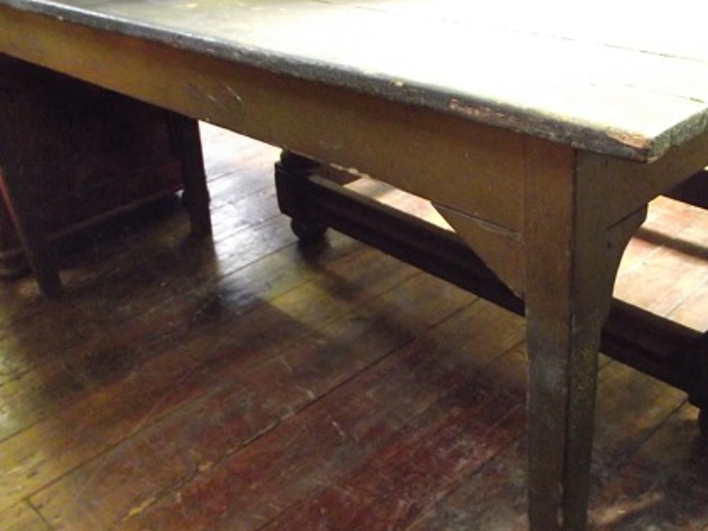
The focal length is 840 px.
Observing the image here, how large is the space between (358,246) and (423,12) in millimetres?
1240

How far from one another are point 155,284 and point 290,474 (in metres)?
0.84

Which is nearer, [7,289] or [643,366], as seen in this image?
[643,366]

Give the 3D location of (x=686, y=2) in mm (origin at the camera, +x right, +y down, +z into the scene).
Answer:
(398, -314, 985)

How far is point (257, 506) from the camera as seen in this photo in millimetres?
1402

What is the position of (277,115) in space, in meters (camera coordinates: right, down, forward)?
(-0.09, -0.18, 1.01)

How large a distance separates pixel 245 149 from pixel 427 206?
82 centimetres

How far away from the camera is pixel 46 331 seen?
1979mm

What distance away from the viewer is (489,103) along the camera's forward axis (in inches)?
27.9

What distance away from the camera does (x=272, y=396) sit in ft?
5.47

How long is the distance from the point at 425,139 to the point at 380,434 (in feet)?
2.70

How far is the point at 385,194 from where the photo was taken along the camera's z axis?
2.50 m

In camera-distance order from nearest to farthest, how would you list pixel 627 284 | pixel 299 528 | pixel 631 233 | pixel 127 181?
pixel 631 233
pixel 299 528
pixel 627 284
pixel 127 181

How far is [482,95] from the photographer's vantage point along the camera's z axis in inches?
28.3

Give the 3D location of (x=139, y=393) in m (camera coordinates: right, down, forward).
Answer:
(-0.43, 0.26, 1.72)

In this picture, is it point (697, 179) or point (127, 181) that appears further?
point (127, 181)

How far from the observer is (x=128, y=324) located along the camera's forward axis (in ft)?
6.48

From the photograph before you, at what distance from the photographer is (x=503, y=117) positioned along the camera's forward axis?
0.70 meters

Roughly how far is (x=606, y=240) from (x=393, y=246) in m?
1.08

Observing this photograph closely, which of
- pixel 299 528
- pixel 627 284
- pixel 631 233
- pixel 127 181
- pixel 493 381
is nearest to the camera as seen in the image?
pixel 631 233

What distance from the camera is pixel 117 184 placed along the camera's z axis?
7.70 feet

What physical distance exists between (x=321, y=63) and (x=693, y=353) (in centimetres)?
80

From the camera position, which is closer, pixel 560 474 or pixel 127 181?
pixel 560 474
